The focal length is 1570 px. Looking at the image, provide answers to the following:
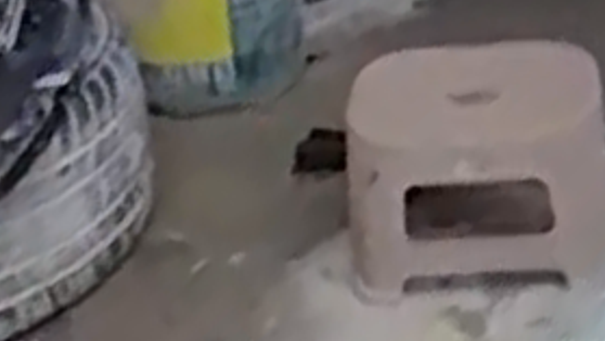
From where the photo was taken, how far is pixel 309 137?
1923 millimetres

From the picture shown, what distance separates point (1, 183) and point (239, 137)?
47.0 centimetres

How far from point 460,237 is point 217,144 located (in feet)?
1.44

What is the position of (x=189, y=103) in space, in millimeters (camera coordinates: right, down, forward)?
(-143, -86, 2024)

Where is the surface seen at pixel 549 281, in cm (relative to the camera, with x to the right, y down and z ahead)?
(24.2, 10.9, 153.7)

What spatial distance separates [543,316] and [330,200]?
0.41 m

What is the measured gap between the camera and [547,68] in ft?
5.30

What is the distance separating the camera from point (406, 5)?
2309 millimetres

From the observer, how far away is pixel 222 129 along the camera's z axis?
1.97 m

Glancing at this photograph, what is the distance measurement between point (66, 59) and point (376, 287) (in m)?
0.38

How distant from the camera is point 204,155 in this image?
190.3cm

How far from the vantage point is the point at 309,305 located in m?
1.60

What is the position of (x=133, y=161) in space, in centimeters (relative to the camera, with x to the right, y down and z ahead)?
(-17.9, -1.0, 169.9)

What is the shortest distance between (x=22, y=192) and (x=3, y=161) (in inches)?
4.30

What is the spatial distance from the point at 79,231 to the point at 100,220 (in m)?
0.02

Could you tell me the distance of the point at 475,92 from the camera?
1.57m

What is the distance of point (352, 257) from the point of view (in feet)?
5.33

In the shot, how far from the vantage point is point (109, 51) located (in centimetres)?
169.6
